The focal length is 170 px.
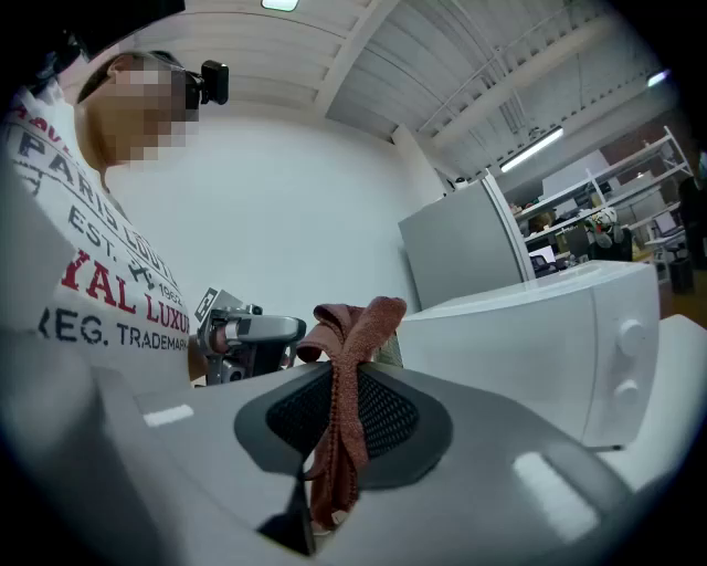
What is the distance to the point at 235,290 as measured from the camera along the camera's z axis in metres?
0.58

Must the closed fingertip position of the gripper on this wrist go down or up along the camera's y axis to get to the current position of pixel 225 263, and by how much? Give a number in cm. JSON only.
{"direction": "up", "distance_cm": 12.2}

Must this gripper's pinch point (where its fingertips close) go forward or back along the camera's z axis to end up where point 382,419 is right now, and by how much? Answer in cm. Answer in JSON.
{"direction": "back", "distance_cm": 3.4}

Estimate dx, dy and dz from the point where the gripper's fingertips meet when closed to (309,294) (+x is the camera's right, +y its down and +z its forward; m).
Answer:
(-0.173, 0.008, 0.611)

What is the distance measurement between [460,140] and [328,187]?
2340 mm

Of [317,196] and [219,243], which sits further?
[317,196]

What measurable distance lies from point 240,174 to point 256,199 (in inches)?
8.03

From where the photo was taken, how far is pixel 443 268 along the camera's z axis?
773 millimetres

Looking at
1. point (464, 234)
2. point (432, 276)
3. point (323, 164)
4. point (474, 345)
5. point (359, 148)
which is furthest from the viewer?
point (359, 148)

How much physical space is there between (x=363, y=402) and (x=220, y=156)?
1216 millimetres

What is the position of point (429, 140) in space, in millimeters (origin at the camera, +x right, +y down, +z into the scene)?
(1009, -1807, 1669)

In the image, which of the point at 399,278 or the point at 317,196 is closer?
the point at 317,196

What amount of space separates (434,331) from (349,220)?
806mm

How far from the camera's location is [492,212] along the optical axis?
58.0 centimetres

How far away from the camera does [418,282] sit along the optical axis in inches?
34.62

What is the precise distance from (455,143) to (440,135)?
377mm

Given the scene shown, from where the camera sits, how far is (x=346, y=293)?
0.81 metres

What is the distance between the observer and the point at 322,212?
869mm

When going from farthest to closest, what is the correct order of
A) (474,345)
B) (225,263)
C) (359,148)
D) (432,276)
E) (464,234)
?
(359,148) > (432,276) > (464,234) > (225,263) > (474,345)

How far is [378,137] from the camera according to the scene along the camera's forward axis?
4.897 feet

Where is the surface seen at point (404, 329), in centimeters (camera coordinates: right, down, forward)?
(12.5, 11.4, 36.8)

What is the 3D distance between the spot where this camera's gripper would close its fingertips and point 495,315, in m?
0.24

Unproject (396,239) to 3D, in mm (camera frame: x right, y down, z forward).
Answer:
(306, -281, 1097)

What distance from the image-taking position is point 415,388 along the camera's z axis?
68 mm

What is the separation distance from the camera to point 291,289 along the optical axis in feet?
2.25

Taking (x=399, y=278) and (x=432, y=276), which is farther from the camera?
(x=399, y=278)

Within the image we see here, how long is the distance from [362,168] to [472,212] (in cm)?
89.6
